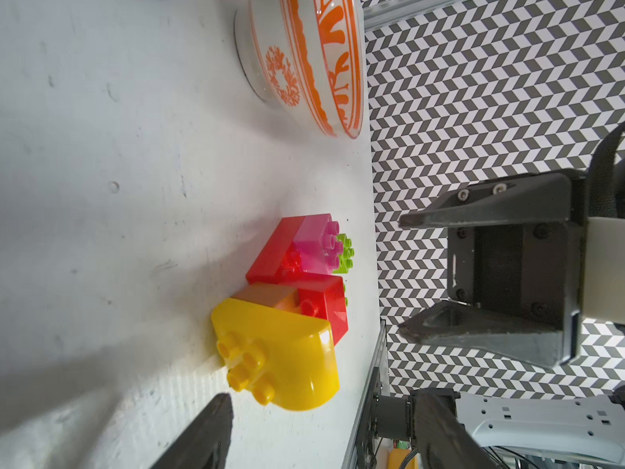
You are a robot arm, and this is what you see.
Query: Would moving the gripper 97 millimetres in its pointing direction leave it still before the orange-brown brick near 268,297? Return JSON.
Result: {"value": false}
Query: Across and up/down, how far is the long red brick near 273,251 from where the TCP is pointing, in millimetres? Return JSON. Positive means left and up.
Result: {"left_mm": 24, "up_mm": 8}
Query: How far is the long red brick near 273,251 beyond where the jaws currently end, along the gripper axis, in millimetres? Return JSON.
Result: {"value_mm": 92}
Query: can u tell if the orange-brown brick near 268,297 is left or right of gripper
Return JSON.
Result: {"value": "left"}
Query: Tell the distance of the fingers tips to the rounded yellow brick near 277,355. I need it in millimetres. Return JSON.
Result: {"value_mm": 21}
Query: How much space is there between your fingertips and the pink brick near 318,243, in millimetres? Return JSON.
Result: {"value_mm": 93}
